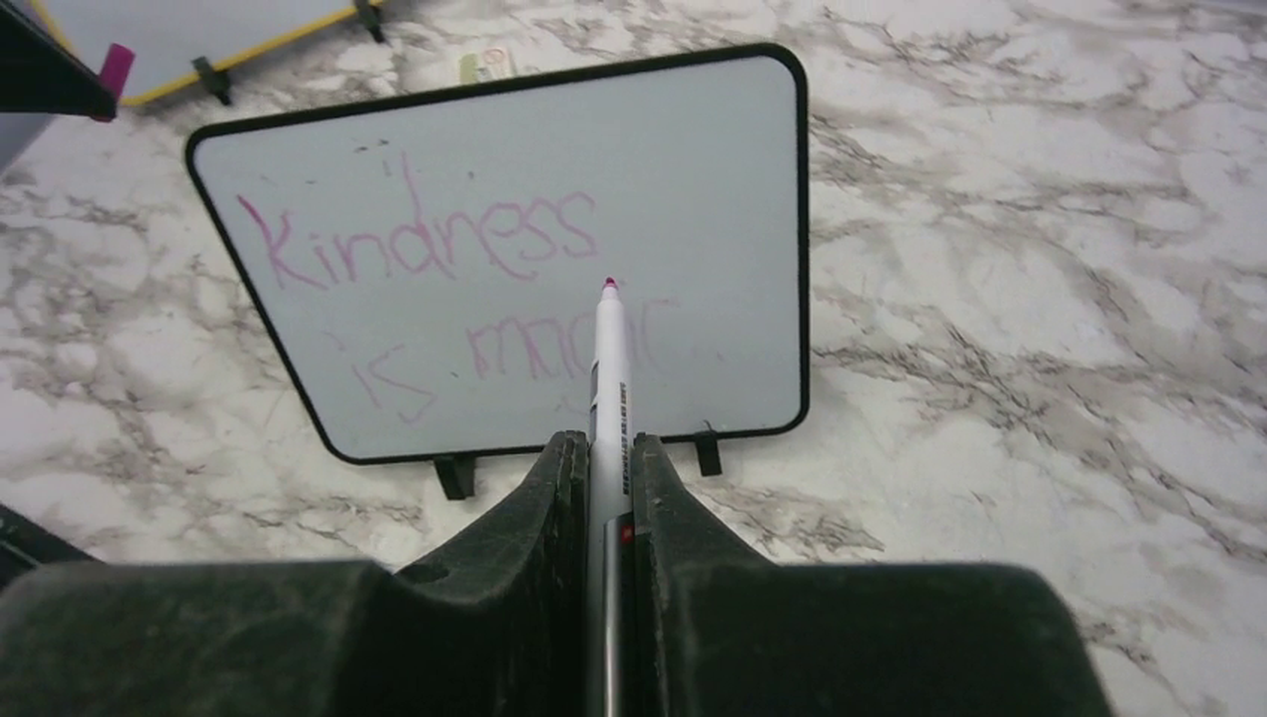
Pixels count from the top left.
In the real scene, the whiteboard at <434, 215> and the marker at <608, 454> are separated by 0.228 m, point to point.
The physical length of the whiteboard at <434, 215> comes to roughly 0.295 m.
